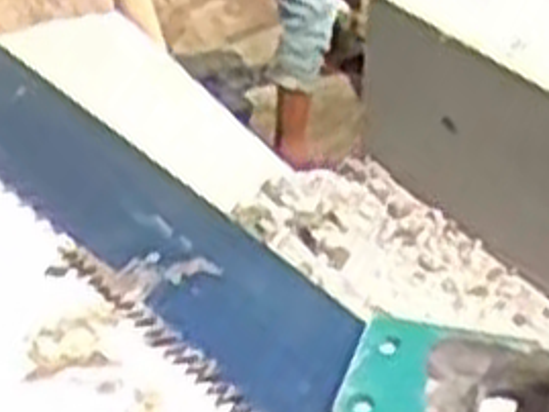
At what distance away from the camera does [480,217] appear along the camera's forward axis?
2.216 feet

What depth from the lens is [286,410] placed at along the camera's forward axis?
58.8 centimetres

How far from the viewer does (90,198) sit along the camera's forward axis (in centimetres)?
69.3

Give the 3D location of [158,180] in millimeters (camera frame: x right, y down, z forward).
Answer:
(-55, -12, 712)

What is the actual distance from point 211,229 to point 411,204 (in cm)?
9.5

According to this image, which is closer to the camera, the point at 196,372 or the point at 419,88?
the point at 196,372

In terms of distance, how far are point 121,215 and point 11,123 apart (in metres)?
0.104

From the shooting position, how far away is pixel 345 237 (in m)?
0.685

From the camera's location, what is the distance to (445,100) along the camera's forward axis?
66.9 cm

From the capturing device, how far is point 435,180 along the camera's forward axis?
690 millimetres

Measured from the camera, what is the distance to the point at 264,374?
60.0 centimetres

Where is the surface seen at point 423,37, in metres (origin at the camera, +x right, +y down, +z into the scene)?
(0.066, -0.074, 0.666)

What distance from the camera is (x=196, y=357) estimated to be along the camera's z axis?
0.612m

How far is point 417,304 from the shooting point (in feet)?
2.140

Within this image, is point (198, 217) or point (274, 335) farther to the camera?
point (198, 217)

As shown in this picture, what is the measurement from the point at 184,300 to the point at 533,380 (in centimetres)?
15.4

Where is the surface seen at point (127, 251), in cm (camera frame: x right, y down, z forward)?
(-6.5, 2.0, 66.8)

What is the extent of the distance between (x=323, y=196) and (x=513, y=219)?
0.097 meters

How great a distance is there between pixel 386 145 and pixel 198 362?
0.157m

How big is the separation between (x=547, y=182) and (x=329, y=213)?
0.110 meters

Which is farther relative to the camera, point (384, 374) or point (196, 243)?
point (196, 243)
